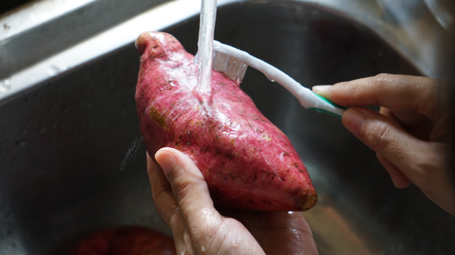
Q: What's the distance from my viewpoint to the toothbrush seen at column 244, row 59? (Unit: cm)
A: ~43.8 cm
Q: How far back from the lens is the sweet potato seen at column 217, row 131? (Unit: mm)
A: ~385 mm
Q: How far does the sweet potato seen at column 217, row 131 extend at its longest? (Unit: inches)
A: ~6.2 in
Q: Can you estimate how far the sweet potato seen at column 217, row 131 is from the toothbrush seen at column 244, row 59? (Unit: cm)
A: ~7.8 cm
